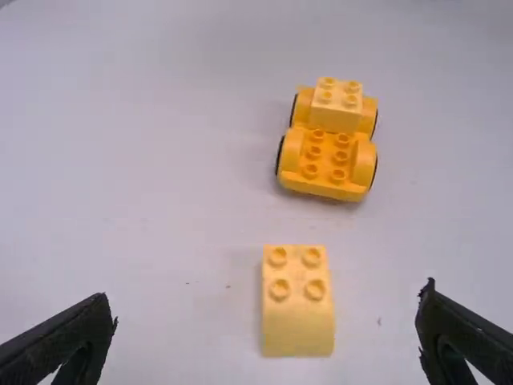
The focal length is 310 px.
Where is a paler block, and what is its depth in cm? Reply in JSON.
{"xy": [337, 108], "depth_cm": 20.0}
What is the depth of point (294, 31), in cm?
34.5
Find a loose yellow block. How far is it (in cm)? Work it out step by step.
Pixel: (296, 301)
Endpoints: (297, 245), (297, 357)
Size in pixels = 357 - 245 = 112 px
Physical size: about 5.3 cm
Distance from the camera = focal length * physical size / size in pixels = 310 * 5.3 / 112 = 14.7 cm
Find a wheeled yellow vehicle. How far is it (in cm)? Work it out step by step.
Pixel: (330, 143)
Endpoints: (286, 129), (375, 147)
Size in pixels = sqrt((375 - 286)^2 + (147 - 129)^2) = 91 px
Physical size: about 5.6 cm
Distance from the camera = focal length * physical size / size in pixels = 310 * 5.6 / 91 = 19.1 cm
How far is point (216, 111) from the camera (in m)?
0.259
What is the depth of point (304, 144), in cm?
20.3
